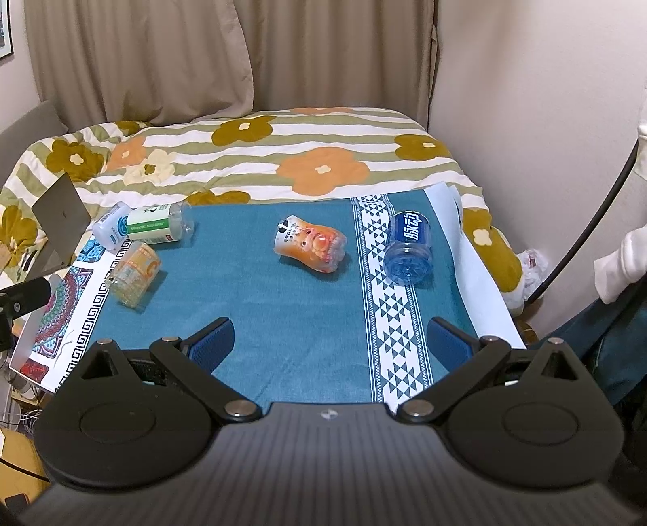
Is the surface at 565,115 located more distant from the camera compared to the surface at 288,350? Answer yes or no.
Yes.
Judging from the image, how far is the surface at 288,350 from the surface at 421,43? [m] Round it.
Somewhere around 1.48 meters.
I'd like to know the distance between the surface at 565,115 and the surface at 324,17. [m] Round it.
roughly 1.11 meters
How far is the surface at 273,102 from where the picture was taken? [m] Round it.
The depth is 1.40 meters.
